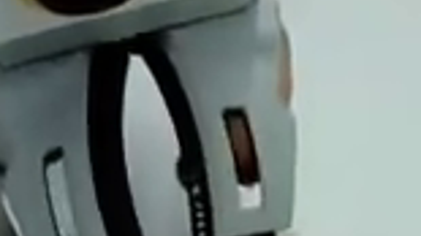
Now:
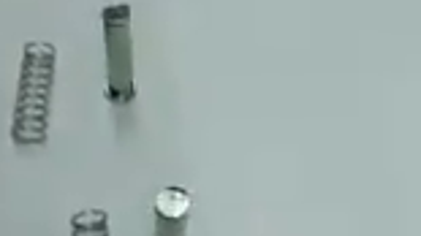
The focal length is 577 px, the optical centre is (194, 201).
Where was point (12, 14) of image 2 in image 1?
[353, 211]
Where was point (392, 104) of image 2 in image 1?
out of view
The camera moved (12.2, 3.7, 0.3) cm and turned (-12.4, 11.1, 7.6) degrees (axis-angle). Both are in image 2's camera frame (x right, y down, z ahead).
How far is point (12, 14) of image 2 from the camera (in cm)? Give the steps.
Match in image 1: (353, 211)
Lens distortion: too large to triangulate
Depth by eye ≈ 29.5 cm
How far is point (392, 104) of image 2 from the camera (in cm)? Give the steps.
Match in image 1: out of view, so can't triangulate
Depth by eye ≈ 28.8 cm
